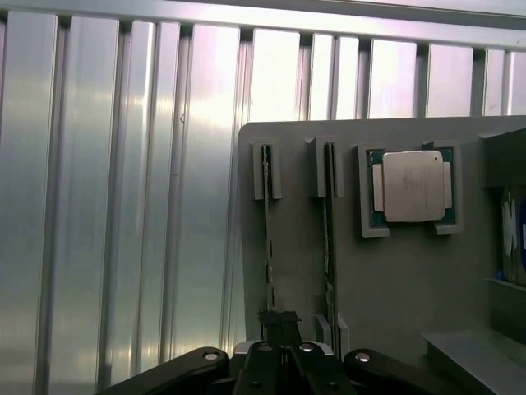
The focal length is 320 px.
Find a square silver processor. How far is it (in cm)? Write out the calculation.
Pixel: (413, 173)
Endpoints: (412, 151), (415, 221)
Span in pixels = sqrt((415 - 412)^2 + (221 - 151)^2) = 70 px
Real span ≈ 4.2 cm
Distance from the camera = focal length * real span / span in pixels = 320 * 4.2 / 70 = 19.2 cm
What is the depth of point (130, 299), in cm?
21.0
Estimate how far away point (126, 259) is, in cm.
21.0
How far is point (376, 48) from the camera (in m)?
0.216
